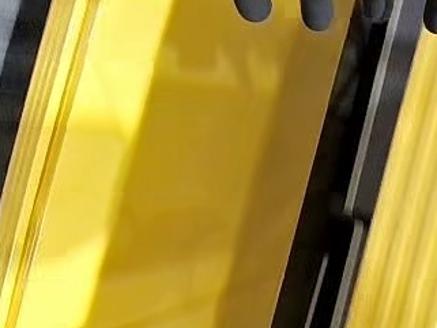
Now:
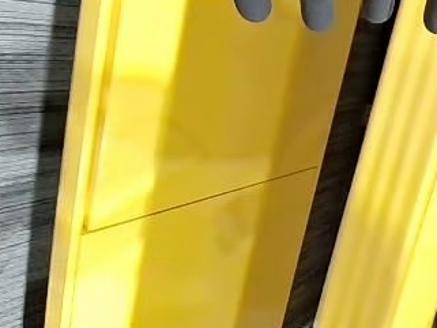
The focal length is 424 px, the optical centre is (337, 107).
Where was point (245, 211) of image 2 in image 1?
out of view
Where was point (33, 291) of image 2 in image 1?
out of view
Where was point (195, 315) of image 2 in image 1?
out of view
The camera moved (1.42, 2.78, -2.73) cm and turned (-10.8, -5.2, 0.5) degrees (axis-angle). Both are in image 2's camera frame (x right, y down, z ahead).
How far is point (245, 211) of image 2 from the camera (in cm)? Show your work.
In image 1: out of view, so can't triangulate
Estimated depth ≈ 65.9 cm
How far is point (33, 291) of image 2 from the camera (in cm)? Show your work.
In image 1: out of view, so can't triangulate
Estimated depth ≈ 58.9 cm
